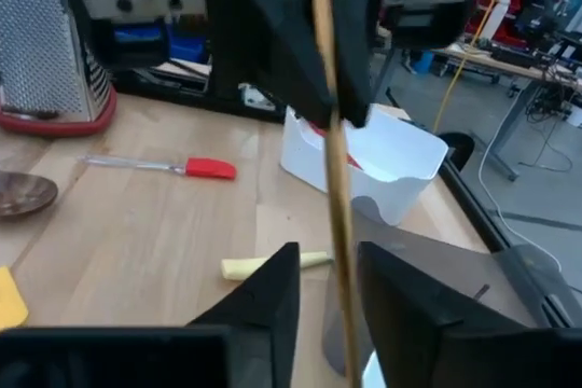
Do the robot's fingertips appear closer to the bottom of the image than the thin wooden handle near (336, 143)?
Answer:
Yes.
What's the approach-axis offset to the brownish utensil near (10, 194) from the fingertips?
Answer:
Looks like 0.189 m.
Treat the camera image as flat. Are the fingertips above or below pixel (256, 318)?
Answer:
The fingertips appear above pixel (256, 318) in the camera image.
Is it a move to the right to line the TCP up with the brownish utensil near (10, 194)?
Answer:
No.
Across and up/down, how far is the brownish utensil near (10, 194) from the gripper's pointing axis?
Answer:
Go 0.259 m to the left and 0.049 m down.
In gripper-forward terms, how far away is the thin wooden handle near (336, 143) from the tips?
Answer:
Looks like 0.009 m.
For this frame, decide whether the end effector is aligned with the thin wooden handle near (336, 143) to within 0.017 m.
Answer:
No.
